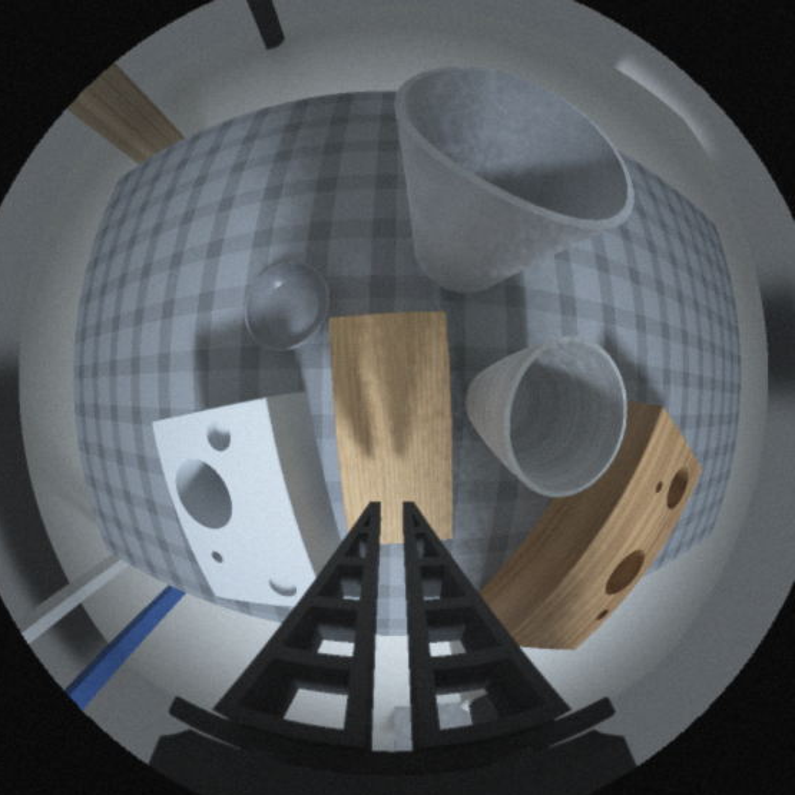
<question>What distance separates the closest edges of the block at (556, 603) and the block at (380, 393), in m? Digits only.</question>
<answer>0.069</answer>
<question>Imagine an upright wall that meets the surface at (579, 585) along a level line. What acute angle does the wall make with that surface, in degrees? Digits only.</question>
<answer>90</answer>
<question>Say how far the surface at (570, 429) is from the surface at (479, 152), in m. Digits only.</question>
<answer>0.148</answer>
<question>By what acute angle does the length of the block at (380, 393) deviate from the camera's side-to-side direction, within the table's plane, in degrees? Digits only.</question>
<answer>87</answer>
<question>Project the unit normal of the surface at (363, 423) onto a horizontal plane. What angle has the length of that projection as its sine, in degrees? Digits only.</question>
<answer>0</answer>
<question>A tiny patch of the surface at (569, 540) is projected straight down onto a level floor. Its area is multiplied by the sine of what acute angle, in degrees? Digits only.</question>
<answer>0</answer>
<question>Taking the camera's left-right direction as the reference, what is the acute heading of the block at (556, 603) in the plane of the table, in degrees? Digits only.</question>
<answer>59</answer>
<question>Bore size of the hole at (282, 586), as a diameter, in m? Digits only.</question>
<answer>0.016</answer>
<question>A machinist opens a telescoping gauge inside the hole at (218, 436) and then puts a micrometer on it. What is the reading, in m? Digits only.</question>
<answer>0.014</answer>
